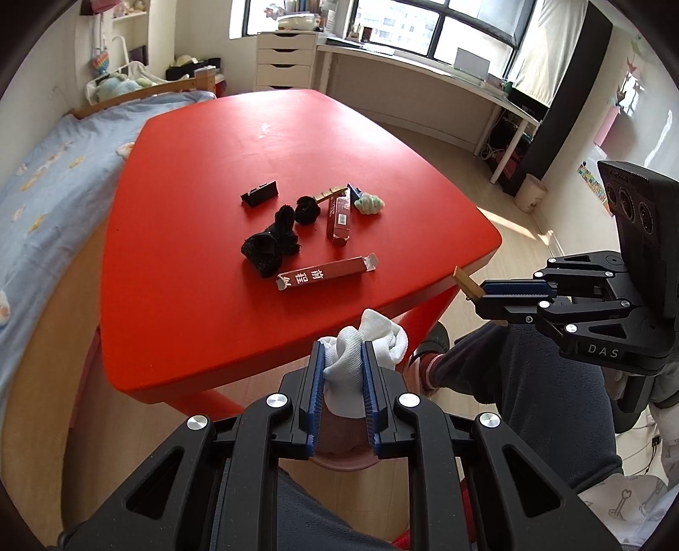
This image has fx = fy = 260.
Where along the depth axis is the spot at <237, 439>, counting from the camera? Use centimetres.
Roughly 6.1 centimetres.
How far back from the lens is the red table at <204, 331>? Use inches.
It's roughly 7.5 inches from the lens.
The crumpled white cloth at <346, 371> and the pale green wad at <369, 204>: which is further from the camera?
Probably the pale green wad.
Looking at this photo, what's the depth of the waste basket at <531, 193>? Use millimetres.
The depth is 1306 millimetres.
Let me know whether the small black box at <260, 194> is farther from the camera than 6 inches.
Yes
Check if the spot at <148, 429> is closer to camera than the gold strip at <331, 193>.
No
